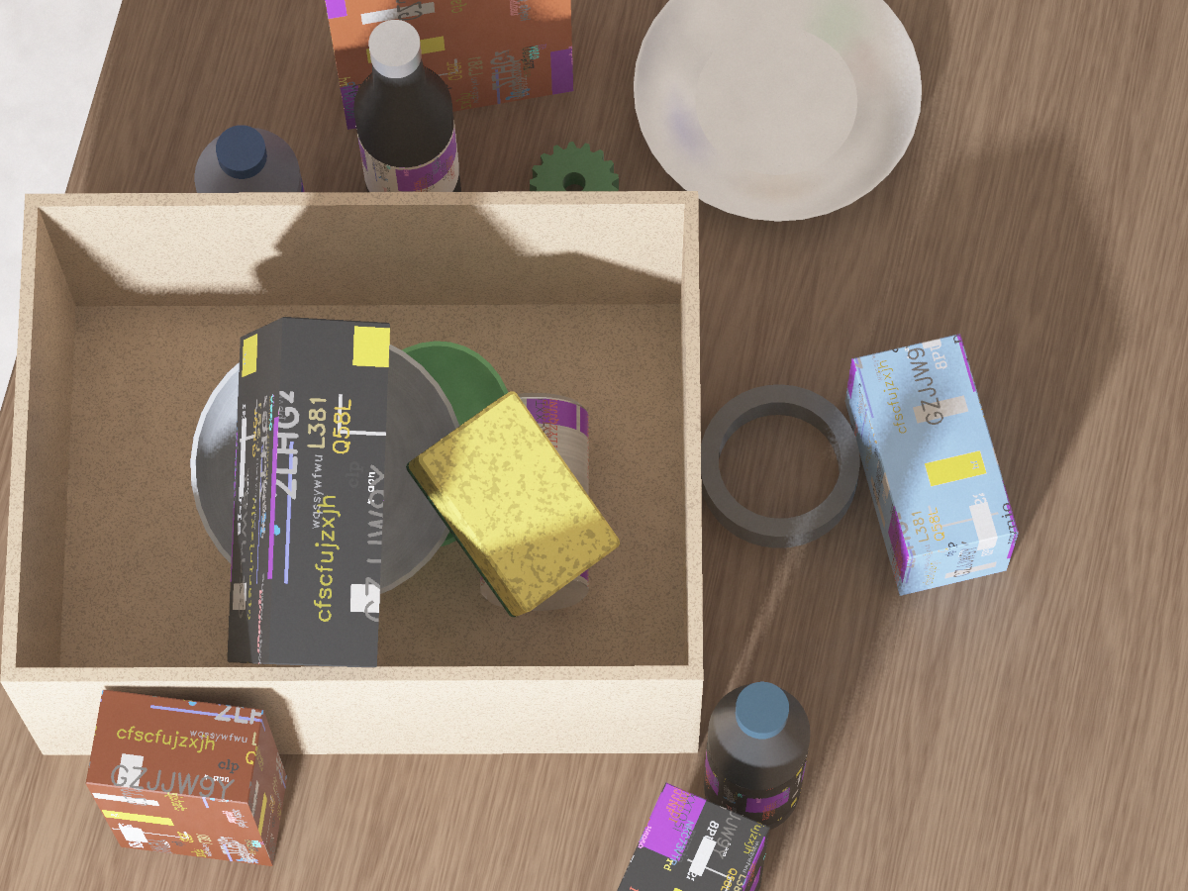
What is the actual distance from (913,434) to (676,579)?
0.176 metres

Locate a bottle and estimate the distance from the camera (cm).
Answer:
[756,752], 219.4 cm

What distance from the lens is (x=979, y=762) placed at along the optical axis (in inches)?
92.48

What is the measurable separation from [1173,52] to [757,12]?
0.889 ft

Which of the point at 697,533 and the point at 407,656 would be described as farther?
the point at 407,656

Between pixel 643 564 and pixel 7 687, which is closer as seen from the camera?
pixel 7 687

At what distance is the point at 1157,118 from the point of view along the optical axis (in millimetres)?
2485

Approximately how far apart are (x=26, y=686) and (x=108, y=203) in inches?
11.65

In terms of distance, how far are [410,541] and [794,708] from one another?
27.6 centimetres

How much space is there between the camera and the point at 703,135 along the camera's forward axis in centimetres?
247.9

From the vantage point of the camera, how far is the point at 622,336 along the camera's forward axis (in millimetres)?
2437

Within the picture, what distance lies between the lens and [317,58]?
8.212ft

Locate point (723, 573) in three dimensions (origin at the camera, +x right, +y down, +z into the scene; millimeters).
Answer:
(80, 79, 2389)

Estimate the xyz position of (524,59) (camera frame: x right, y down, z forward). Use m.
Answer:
(-0.044, -0.243, 2.434)

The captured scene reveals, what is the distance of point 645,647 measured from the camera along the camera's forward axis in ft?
7.779

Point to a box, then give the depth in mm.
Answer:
(187, 777), 2182 mm

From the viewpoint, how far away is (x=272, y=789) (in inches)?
89.92

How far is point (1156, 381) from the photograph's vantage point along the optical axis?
7.964 feet

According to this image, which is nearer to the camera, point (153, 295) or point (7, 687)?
point (7, 687)
